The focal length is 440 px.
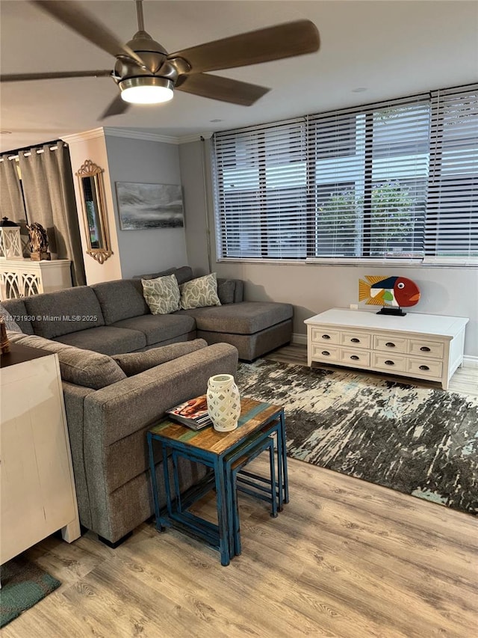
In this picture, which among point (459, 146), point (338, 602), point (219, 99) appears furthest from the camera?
point (459, 146)

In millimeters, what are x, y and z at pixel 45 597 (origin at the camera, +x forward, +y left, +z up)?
(1739, 771, -1109)

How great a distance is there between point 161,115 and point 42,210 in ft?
7.96

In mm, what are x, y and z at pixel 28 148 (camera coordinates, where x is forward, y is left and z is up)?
(5672, 2729, 2211)

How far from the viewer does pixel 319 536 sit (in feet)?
6.66

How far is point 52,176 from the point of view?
542 centimetres

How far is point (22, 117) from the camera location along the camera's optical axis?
13.1ft

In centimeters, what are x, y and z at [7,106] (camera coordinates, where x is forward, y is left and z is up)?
(360, 191, 175)

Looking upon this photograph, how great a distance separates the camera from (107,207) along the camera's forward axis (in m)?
4.96

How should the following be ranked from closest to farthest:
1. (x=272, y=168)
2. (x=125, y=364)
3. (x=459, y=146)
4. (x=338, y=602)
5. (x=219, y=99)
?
1. (x=338, y=602)
2. (x=125, y=364)
3. (x=219, y=99)
4. (x=459, y=146)
5. (x=272, y=168)

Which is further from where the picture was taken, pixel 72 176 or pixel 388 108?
pixel 72 176

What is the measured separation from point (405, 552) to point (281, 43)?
225 cm

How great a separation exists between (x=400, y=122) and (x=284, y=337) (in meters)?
2.42

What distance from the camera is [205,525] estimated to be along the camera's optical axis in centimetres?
202

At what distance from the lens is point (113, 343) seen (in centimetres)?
379

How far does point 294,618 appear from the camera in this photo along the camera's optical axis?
5.28 feet

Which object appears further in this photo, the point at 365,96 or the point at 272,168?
the point at 272,168

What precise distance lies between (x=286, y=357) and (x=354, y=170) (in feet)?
6.65

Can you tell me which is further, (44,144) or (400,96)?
(44,144)

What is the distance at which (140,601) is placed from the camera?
1.71 metres

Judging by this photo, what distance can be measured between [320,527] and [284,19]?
7.64 feet

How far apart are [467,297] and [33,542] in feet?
12.5

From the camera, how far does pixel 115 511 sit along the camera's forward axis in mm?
1929
